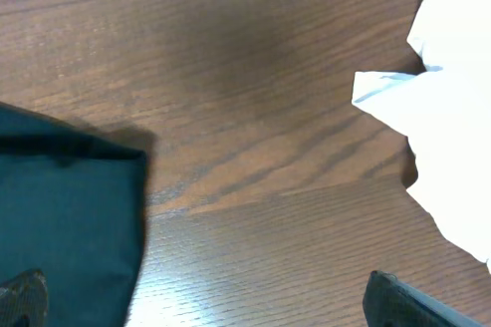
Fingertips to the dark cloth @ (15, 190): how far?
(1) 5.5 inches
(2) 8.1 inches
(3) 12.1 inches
2
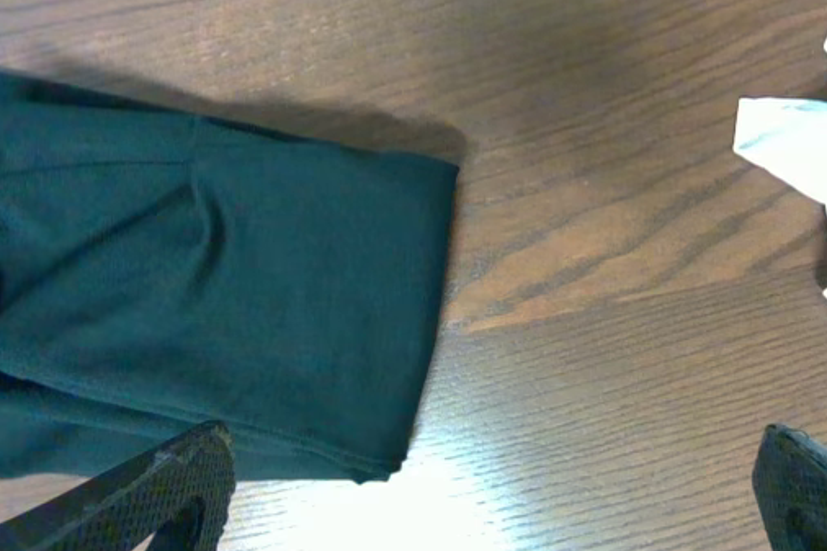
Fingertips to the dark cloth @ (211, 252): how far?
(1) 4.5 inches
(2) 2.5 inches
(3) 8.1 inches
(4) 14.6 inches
3
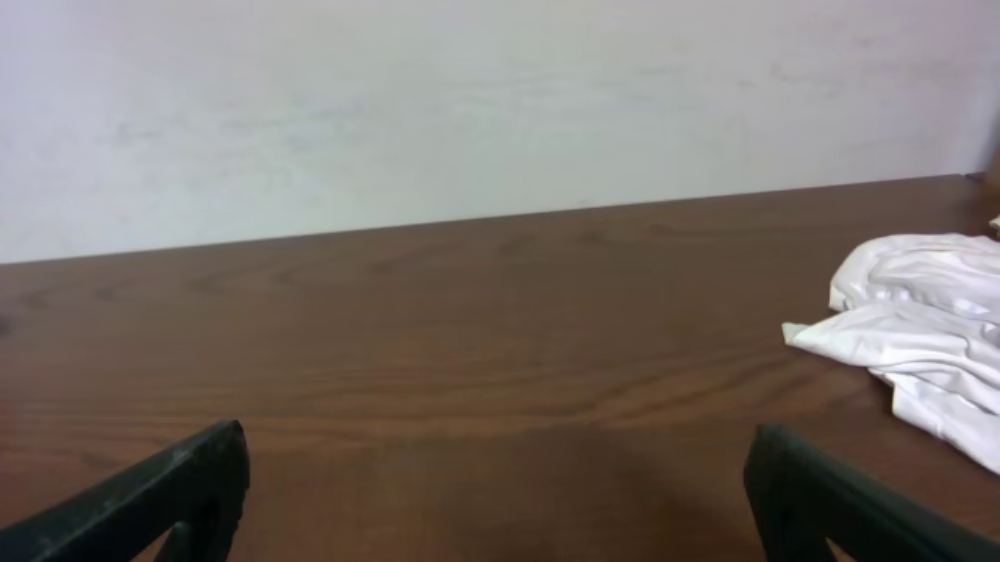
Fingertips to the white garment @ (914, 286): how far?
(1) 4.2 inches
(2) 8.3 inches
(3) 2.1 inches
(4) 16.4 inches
4
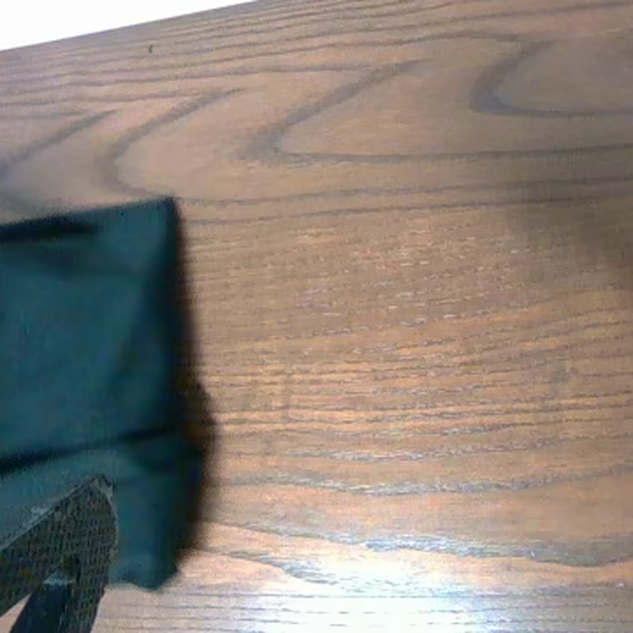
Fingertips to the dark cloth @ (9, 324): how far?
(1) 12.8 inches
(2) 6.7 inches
1
